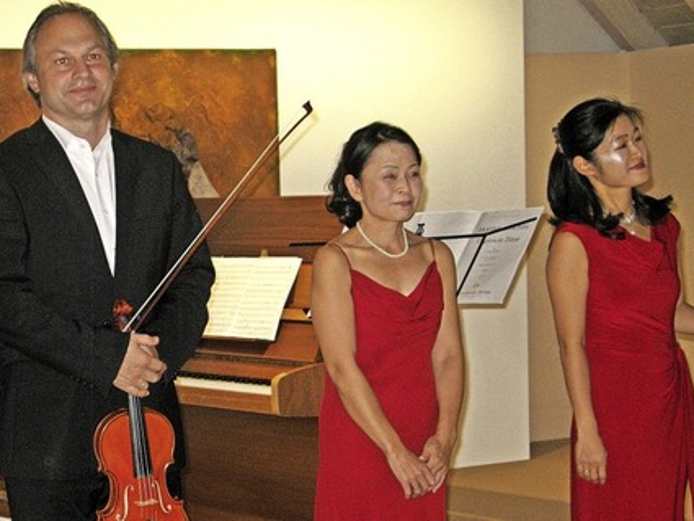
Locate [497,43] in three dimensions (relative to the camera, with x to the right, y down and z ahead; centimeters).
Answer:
(66, -95, 688)

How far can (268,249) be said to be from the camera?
508 cm

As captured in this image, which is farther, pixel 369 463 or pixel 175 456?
pixel 369 463

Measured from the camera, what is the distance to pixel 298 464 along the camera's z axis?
481 centimetres

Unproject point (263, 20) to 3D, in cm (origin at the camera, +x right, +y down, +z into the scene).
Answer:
(-33, -95, 617)

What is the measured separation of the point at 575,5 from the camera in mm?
7717

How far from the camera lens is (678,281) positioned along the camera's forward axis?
3.62 m

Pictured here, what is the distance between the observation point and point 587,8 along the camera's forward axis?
7.72 meters

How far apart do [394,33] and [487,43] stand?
19.8 inches

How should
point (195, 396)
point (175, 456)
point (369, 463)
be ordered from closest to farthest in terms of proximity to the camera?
1. point (175, 456)
2. point (369, 463)
3. point (195, 396)

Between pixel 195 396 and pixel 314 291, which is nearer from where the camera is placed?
pixel 314 291

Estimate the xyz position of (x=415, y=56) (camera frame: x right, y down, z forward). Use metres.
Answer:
(0.29, -0.87, 6.64)

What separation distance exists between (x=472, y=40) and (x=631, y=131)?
3314 millimetres

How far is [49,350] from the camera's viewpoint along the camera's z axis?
8.30ft

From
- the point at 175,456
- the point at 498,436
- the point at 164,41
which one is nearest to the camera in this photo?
the point at 175,456

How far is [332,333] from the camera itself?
3286 mm

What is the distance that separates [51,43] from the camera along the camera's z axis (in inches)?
104

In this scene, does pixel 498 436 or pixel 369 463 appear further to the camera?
pixel 498 436

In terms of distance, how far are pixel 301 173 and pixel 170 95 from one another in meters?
0.70

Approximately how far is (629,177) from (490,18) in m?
3.44

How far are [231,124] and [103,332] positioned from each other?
3.57 meters

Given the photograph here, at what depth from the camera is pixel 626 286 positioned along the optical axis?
351cm

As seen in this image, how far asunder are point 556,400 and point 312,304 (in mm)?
4540
